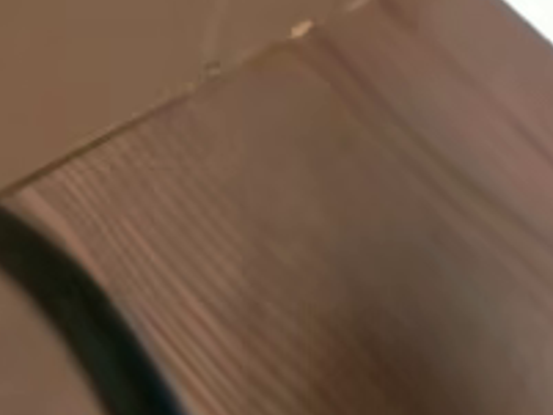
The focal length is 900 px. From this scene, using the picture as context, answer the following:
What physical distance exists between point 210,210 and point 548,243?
0.660 feet

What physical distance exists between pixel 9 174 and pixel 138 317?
10.2 cm

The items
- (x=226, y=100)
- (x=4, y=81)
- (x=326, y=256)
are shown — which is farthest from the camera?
(x=226, y=100)

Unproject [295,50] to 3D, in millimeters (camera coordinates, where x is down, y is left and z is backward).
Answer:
(-96, -11, -563)

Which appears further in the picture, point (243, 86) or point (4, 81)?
point (243, 86)

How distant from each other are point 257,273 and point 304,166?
0.078 metres

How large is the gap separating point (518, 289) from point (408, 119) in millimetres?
125

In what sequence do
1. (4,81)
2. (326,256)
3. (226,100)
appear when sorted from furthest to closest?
1. (226,100)
2. (326,256)
3. (4,81)

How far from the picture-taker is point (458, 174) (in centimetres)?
54.1

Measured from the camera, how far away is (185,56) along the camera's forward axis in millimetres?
497

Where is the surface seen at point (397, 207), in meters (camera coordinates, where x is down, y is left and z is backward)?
(0.001, -0.069, -0.516)

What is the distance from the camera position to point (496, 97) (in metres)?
0.583

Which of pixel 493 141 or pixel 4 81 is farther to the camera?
pixel 493 141

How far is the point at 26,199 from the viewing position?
46.1 cm

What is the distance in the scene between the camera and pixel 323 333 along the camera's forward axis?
46.0cm

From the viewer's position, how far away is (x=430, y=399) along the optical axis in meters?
0.454

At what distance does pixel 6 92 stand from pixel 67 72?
34 mm

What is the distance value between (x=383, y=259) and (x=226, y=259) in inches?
3.48

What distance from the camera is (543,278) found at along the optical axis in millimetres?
514

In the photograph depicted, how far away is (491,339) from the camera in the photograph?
19.00 inches

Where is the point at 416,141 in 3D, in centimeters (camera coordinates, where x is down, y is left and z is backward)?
(-3.9, -8.4, -54.7)

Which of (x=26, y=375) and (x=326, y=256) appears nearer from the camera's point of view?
(x=26, y=375)

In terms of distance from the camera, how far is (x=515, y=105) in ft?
1.911
